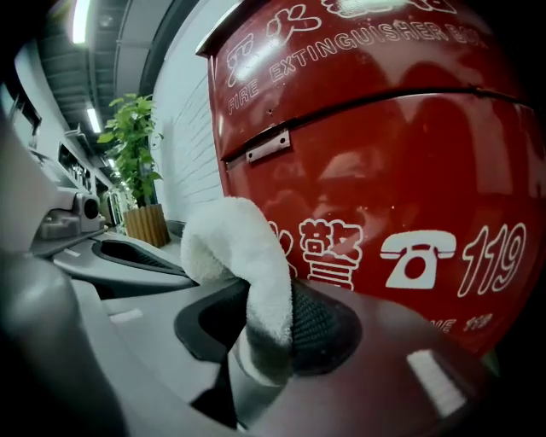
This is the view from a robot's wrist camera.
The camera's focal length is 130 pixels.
Operator: camera to the white cloth at column 242, row 255 distance pls
(in millimeters) A rough figure will do. Write numbers in words.
Robot: eighty-two millimetres
Operator: Please tell me the depth of the spot at column 221, row 254 as seen from the camera. (in millimeters) A rough figure will do. Write numbers in words.
Robot: eighty-seven millimetres
Operator: I'm trying to figure out how much farther back the spot at column 226, row 161 is than the spot at column 335, row 280. Any idea in millimeters? A rough figure will do. Write numbers in words.
Robot: forty-nine millimetres
Operator: What distance separates the spot at column 310, row 175 from the camera in millimeters? A rough figure will do. Write numbers in words.
Robot: eighty-three millimetres
Operator: What is the direct line distance between the spot at column 310, row 175 and the white cloth at column 242, row 255 in millimeters? A rough figure will do. Write numbers in words.
Robot: seventy millimetres
Operator: For this image, is the spot at column 323, row 201 less than 40 millimetres away from the camera?
Robot: nope
Operator: the depth at the spot at column 345, row 198 in millimeters? A rough figure will do. Write numbers in words.
Robot: seventy-two millimetres
